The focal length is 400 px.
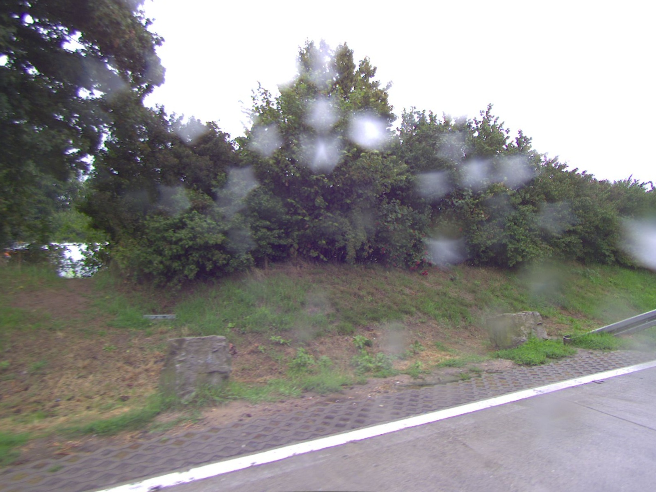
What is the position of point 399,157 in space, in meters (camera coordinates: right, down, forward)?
(1.88, -2.24, 10.65)

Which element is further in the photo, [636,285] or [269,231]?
[636,285]

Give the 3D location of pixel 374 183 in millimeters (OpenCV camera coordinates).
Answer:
(1038, -1363, 9114)

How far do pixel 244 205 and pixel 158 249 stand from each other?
76.0 inches

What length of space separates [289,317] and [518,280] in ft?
24.5

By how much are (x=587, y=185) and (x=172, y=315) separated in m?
14.6

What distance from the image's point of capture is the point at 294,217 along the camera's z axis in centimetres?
914

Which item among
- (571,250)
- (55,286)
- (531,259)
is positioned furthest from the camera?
(571,250)

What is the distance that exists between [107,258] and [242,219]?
3.26 metres

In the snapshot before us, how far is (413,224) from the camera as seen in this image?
10597 mm

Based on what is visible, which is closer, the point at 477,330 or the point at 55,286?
the point at 55,286

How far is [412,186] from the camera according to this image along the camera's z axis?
10418mm

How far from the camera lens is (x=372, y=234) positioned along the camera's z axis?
32.8 feet

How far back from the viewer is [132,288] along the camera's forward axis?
25.0 ft

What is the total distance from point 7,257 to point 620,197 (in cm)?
1928

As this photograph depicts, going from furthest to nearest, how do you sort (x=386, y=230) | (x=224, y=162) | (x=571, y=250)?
(x=571, y=250)
(x=386, y=230)
(x=224, y=162)

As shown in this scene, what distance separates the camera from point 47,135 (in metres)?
6.43

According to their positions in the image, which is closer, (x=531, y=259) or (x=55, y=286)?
(x=55, y=286)

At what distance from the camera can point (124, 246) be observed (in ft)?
25.4

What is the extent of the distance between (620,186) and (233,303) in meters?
16.1

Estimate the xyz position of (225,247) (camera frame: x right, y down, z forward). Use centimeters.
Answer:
(-212, 3, 835)

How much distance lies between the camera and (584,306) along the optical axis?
10969mm

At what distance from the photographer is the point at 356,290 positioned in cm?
871
